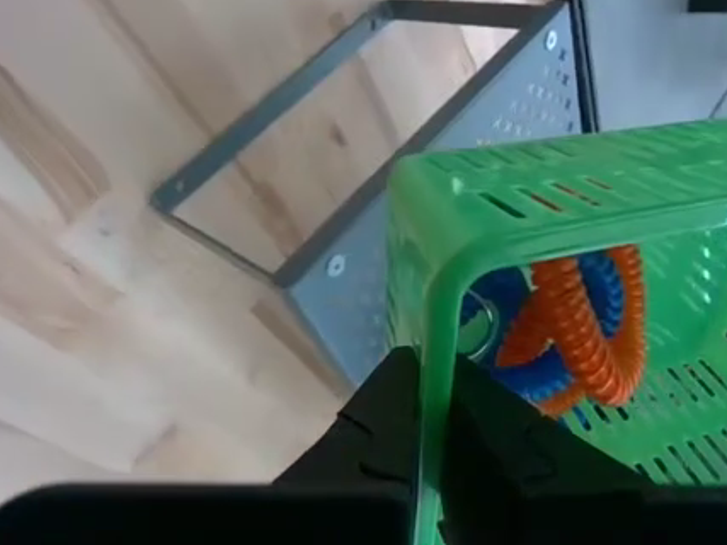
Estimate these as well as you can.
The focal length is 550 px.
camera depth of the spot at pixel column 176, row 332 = 34.8 cm.
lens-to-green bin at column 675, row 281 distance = 17.0 cm.
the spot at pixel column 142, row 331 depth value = 33.1 cm.
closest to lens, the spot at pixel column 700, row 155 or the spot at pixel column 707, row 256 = The spot at pixel column 700, row 155.
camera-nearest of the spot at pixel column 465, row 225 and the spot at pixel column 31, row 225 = The spot at pixel column 465, row 225.
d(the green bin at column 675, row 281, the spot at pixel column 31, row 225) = 27.9 cm.
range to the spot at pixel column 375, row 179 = 23.9 cm.
